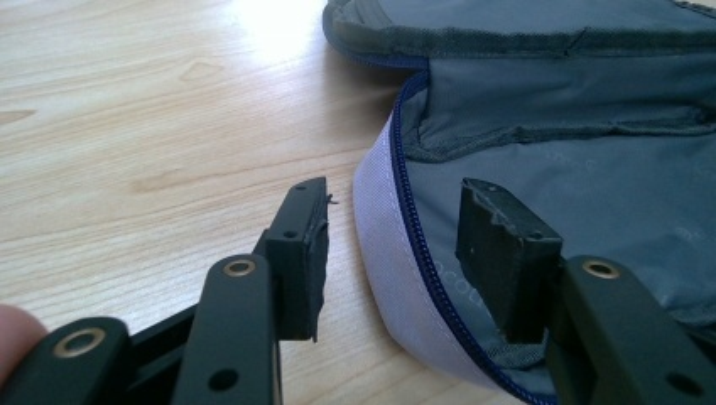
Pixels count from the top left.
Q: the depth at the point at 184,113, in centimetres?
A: 16.9 cm
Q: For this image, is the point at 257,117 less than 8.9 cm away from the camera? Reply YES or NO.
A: NO
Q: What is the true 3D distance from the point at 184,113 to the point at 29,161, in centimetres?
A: 6.3 cm
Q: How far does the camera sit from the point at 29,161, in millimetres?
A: 150 mm
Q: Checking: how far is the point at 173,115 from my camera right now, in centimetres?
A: 16.8 cm
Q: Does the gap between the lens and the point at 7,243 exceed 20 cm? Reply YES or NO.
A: NO
